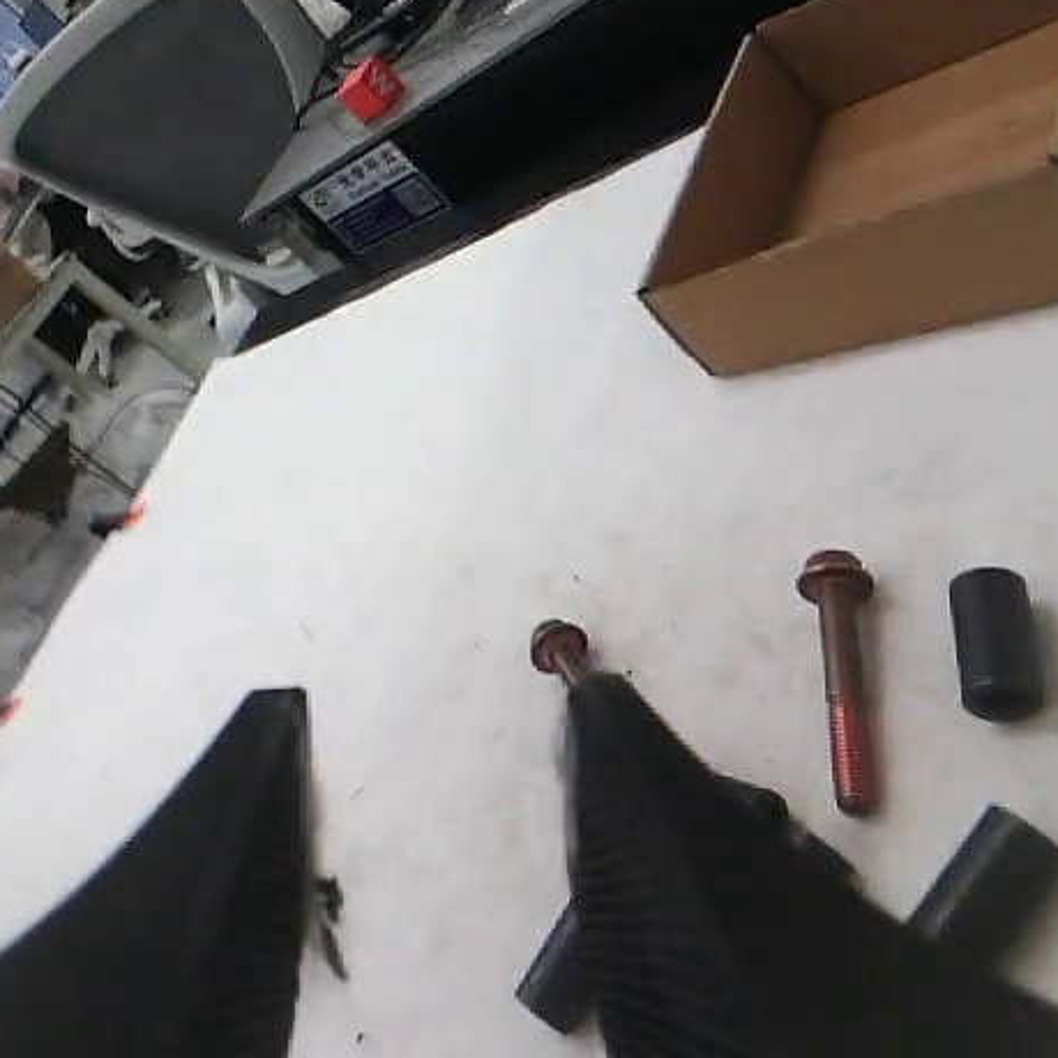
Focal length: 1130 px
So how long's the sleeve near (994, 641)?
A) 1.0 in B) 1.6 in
B)
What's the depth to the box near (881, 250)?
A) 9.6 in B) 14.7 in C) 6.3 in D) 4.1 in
B)
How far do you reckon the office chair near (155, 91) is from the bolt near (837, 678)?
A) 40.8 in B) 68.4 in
A)
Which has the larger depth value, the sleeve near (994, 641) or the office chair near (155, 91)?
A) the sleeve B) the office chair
B)
